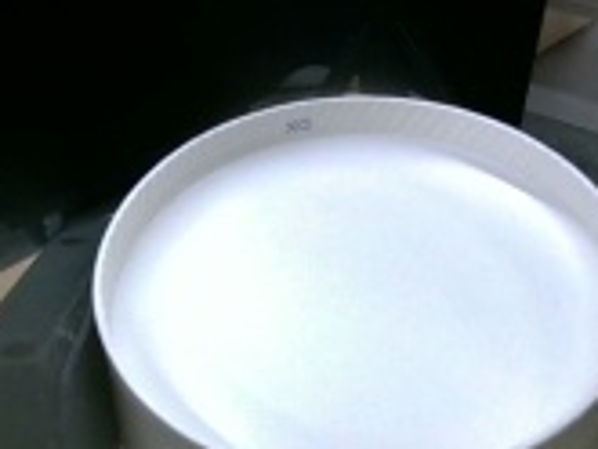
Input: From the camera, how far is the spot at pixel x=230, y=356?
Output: 7.8 centimetres
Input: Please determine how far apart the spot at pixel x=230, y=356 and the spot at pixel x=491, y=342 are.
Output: 2.6 centimetres
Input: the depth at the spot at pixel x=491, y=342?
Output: 7.8 centimetres
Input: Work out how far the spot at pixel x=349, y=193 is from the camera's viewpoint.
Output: 9.3 centimetres
